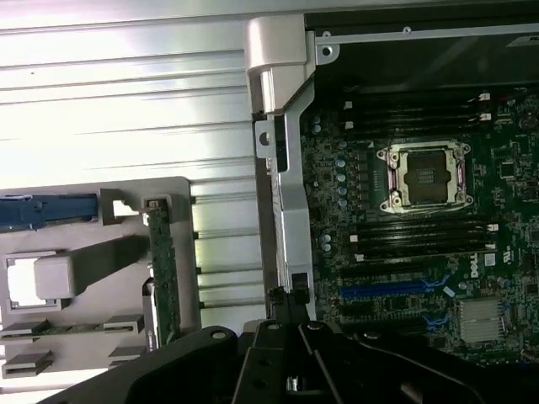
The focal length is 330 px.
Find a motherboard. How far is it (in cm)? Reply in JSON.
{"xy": [422, 180], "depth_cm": 35.2}
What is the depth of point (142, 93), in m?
0.365
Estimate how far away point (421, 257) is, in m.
0.357
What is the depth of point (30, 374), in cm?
34.6
